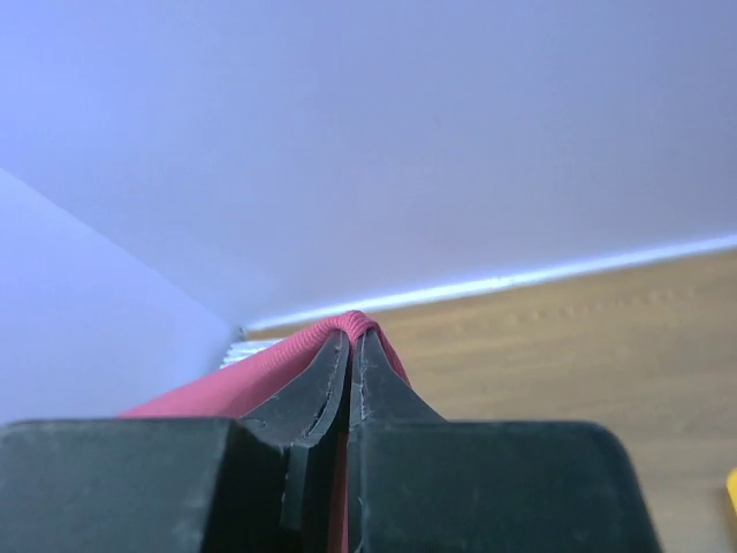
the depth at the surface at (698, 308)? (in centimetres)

59.1cm from the camera.

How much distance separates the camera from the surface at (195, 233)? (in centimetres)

Close to 79.8cm.

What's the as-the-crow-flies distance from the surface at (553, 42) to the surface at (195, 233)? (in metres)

~0.622m

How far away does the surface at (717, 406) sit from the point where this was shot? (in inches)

20.5in or so.

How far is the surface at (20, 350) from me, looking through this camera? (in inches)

Estimated at 27.7in.

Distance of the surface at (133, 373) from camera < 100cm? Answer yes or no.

Yes.

